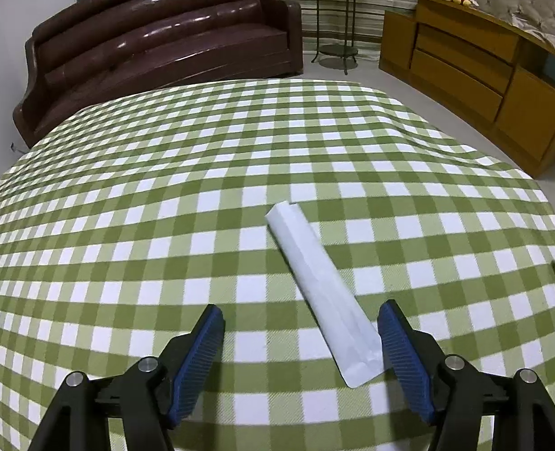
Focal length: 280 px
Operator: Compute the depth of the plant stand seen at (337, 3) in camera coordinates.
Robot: Approx. 141.7 cm
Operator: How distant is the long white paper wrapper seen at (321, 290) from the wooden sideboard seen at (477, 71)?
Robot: Approx. 152.8 cm
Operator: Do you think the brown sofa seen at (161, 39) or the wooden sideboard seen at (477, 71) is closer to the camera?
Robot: The wooden sideboard
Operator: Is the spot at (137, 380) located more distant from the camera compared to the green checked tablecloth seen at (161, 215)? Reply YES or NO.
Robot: NO
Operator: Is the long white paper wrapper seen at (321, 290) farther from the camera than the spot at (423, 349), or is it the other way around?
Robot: The long white paper wrapper seen at (321, 290)
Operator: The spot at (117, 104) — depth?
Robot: Approx. 34.0 cm
